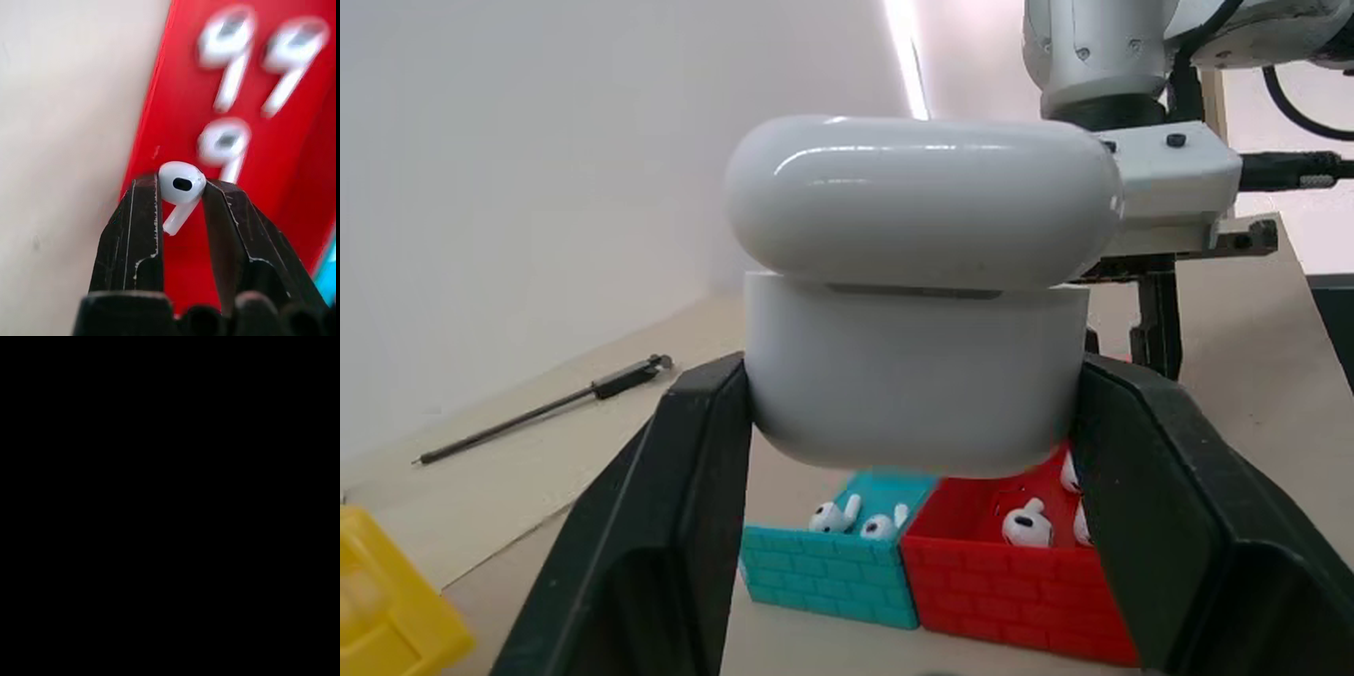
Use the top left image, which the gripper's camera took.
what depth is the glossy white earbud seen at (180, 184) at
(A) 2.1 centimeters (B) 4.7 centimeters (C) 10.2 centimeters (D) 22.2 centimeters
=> C
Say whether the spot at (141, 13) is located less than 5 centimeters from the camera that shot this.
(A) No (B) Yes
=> A
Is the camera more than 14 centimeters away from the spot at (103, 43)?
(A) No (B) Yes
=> A
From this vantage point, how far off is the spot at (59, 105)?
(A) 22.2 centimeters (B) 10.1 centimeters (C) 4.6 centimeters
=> B
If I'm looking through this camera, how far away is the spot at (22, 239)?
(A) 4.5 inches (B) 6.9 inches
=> A
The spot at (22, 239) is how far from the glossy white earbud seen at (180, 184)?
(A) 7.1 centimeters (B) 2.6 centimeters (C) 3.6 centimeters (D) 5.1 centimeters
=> A
